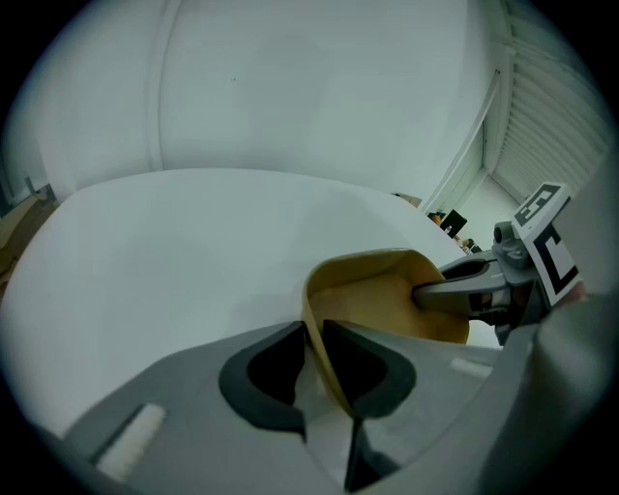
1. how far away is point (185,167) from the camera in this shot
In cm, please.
26.6
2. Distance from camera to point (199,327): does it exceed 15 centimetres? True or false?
False
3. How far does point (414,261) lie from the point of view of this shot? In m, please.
0.147
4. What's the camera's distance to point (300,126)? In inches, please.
13.1
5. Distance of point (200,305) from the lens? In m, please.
0.094
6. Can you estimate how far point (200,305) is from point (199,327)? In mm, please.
18
